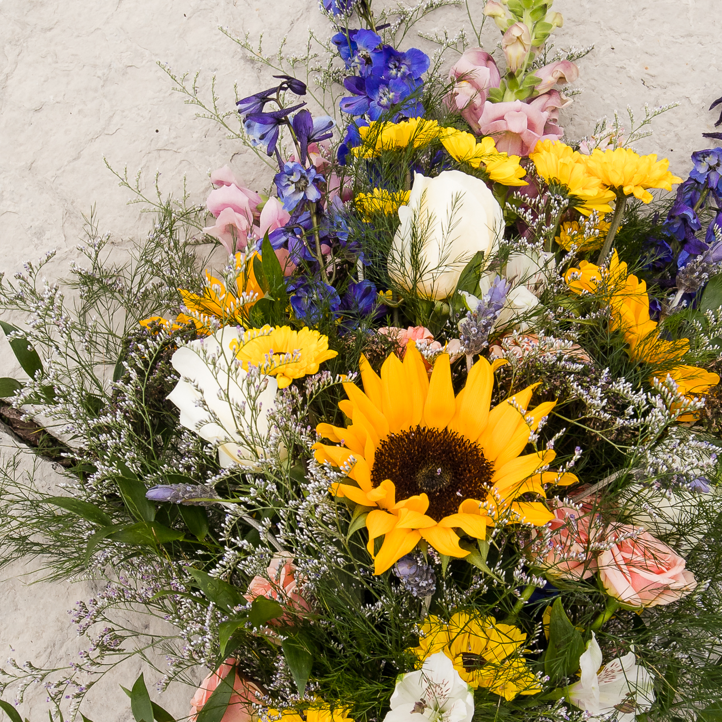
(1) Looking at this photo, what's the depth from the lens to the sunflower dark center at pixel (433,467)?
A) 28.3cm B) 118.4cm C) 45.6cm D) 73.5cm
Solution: C
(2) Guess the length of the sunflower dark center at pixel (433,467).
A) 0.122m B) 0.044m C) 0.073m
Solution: B
